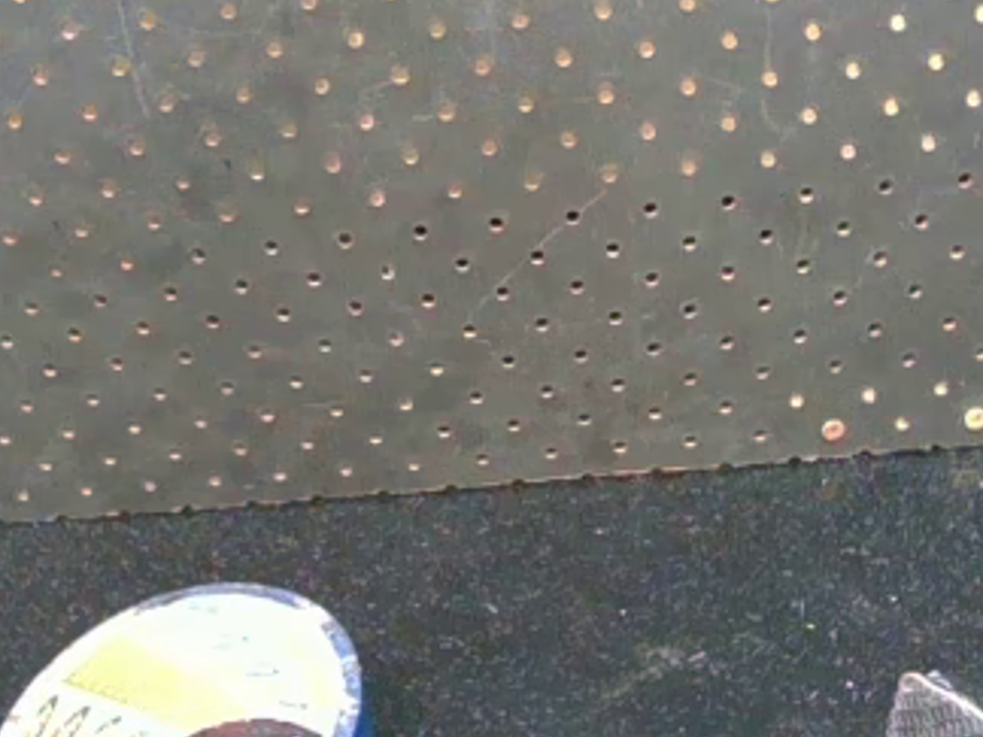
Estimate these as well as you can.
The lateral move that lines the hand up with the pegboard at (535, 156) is 2.9 cm right.
